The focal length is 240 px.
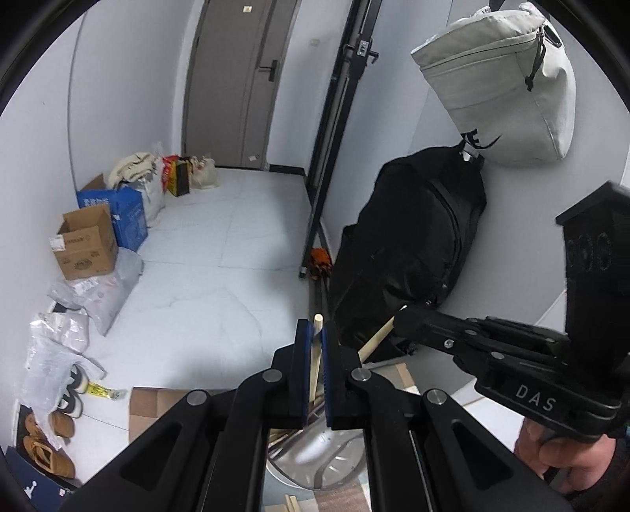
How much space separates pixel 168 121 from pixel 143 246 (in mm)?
1325

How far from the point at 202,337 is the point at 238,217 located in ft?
2.83

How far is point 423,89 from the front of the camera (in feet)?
1.57

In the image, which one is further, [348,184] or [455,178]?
[348,184]

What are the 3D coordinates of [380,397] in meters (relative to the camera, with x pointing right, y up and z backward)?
(0.019, -0.037, -0.061)

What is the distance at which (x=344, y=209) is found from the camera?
43.33 inches

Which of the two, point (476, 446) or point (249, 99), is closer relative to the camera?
point (476, 446)

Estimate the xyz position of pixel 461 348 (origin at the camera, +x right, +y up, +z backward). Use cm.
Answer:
(6.6, -3.6, -9.0)

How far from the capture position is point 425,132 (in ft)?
1.62

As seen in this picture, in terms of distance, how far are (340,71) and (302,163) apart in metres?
0.99

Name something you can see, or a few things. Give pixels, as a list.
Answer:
- metal bowl (315, 453)

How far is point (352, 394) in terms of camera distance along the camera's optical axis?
0.217 feet

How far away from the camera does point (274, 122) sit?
189.5cm

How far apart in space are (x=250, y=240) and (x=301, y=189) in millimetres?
893

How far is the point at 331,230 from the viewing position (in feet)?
4.20

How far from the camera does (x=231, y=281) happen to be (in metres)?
1.03

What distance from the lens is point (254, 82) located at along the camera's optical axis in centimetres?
161.0

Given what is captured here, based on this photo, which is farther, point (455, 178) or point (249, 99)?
point (249, 99)
